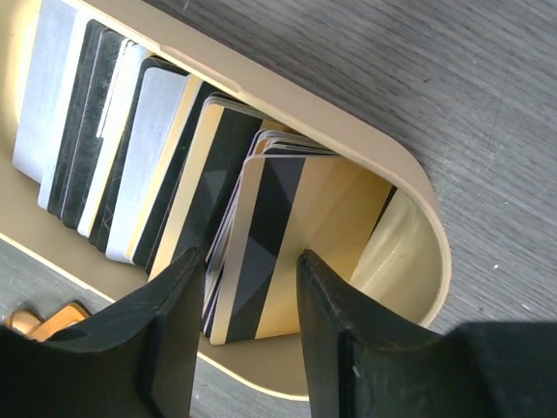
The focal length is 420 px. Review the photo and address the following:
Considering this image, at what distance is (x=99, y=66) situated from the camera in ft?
0.454

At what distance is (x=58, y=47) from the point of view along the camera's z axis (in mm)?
147

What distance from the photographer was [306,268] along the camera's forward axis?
0.397ft

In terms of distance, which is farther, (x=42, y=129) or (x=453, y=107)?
(x=42, y=129)

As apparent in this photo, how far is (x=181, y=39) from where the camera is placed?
124 mm

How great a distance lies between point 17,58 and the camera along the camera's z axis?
164mm

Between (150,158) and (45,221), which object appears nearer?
(150,158)

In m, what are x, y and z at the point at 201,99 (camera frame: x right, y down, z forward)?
(-0.025, -0.035, 0.132)

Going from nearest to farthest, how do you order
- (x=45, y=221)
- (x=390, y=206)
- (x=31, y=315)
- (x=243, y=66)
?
(x=243, y=66), (x=390, y=206), (x=45, y=221), (x=31, y=315)

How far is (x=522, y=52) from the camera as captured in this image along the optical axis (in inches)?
5.11

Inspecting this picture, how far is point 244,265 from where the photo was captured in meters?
0.145

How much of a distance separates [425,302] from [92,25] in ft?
0.457

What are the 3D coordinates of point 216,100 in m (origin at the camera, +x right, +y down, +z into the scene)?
(-0.020, -0.034, 0.131)

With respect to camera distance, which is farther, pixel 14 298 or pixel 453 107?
pixel 14 298

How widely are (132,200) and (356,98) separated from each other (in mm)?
90

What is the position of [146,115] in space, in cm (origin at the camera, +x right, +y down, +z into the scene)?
(-4.5, -3.2, 13.9)

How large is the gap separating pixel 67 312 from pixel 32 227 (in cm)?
8.3

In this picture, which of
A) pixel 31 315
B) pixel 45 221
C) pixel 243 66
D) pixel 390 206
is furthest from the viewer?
pixel 31 315

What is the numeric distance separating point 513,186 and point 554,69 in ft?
0.128

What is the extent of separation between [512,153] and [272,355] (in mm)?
113

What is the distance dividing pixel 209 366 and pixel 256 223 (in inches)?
4.90

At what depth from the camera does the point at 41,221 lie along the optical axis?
0.171 metres

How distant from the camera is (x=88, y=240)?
0.171m
